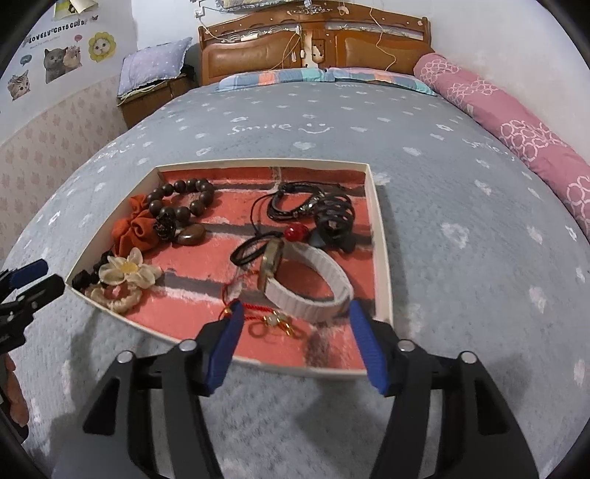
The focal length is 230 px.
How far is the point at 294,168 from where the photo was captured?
0.289 metres

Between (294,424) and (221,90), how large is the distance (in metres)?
1.429

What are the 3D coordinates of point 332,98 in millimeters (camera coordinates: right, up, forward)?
(131, 519, 698)

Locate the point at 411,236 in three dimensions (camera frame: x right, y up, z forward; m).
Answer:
(0.124, 0.006, 0.222)

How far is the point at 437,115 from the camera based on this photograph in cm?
59.3

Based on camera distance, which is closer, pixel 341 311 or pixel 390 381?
pixel 390 381

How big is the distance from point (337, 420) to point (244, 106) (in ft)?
2.770

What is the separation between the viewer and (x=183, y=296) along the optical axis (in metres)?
0.188

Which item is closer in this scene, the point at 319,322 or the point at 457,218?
the point at 319,322

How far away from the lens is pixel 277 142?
0.407 m

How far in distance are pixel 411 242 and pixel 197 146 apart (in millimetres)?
463

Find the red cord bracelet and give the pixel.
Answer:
(271, 320)

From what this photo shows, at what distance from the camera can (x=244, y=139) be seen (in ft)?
1.417

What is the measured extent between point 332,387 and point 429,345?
83 millimetres

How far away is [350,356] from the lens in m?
0.148

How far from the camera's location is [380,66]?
1.144 metres

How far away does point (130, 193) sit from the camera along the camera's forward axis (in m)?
0.264

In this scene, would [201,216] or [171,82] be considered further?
[171,82]
